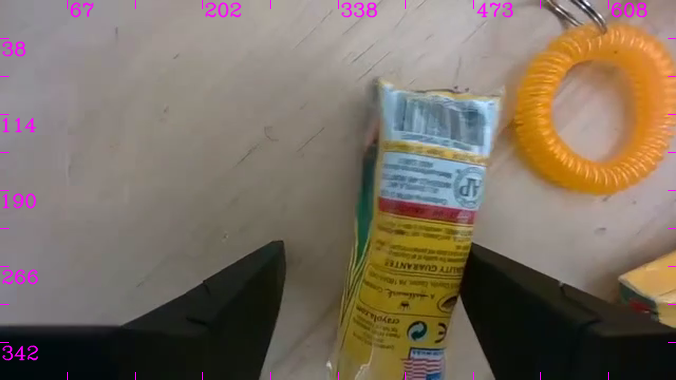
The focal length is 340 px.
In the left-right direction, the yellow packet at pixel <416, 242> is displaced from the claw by 9 mm to the right.
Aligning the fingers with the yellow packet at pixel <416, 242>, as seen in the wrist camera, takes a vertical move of 14 mm up.
